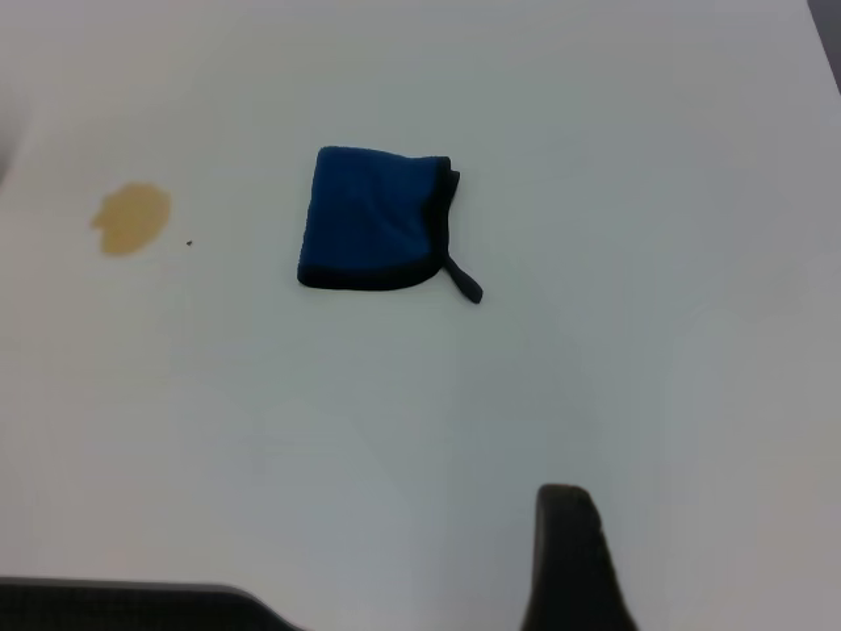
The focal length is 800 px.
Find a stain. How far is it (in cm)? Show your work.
Location: (133, 217)
Endpoints: (102, 235), (170, 196)
Span in pixels = sqrt((170 - 102)^2 + (235 - 196)^2) = 78 px
True span: about 5.8 cm
Distance = focal length * true span / span in pixels = 800 * 5.8 / 78 = 59.5 cm
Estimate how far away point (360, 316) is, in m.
0.55
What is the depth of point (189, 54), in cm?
69.9
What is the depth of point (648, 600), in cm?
45.2
